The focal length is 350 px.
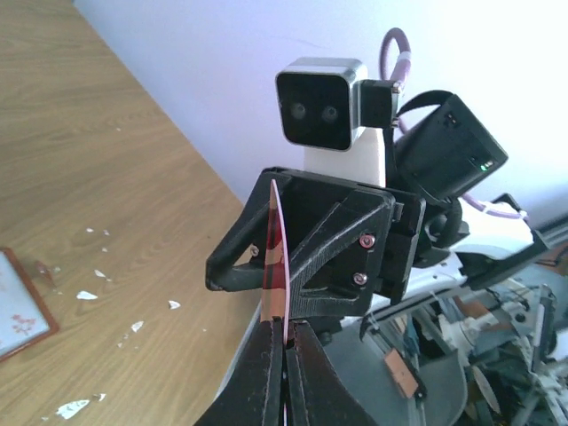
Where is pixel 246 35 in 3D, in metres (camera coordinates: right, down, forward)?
(-0.071, -0.354, 0.678)

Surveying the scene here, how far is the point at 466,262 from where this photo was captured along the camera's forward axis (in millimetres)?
493

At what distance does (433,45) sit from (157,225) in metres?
0.569

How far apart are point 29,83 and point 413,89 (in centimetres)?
63.2

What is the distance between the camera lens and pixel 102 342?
0.387 m

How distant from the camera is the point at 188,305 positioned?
509 mm

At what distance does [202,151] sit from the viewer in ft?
2.628

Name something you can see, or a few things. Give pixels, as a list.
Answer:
- card [277,253]

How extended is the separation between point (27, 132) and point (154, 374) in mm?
352

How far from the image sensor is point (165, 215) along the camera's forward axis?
1.878 ft

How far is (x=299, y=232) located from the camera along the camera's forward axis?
202 millimetres

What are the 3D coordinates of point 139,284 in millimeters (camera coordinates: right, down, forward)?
(-191, 90, 463)

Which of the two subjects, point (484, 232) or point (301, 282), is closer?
point (301, 282)

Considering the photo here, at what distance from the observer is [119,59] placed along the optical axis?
0.703 metres

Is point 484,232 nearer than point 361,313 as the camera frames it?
No

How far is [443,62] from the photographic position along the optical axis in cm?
62.2

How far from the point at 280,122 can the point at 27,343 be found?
57.0cm

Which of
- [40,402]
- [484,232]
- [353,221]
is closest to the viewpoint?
[353,221]
